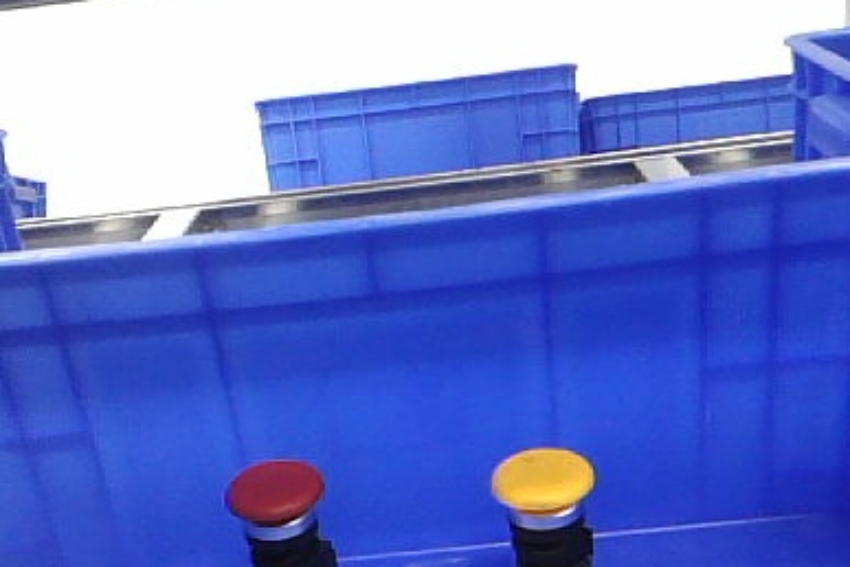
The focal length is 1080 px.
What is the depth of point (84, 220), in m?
1.140
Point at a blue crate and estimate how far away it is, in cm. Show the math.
Pixel: (517, 115)
Edges: (264, 147), (578, 109)
Size in the image = √((578 − 264)² + (147 − 109)²) = 316 px
Physical size ≈ 42.9 cm
Depth = focal length × physical size ÷ size in the image = 1080 × 42.9 ÷ 316 = 146.6 cm
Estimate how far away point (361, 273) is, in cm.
44.3
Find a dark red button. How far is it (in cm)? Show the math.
Pixel: (273, 493)
Edges: (227, 493), (323, 493)
Size in the image = 323 − 227 = 96 px
Physical size ≈ 3.8 cm
Depth = focal length × physical size ÷ size in the image = 1080 × 3.8 ÷ 96 = 42.8 cm
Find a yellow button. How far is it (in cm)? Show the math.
Pixel: (541, 477)
Edges: (493, 481), (594, 481)
Size in the image = 594 − 493 = 101 px
Physical size ≈ 3.7 cm
Depth = focal length × physical size ÷ size in the image = 1080 × 3.7 ÷ 101 = 39.6 cm
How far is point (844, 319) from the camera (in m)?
0.450
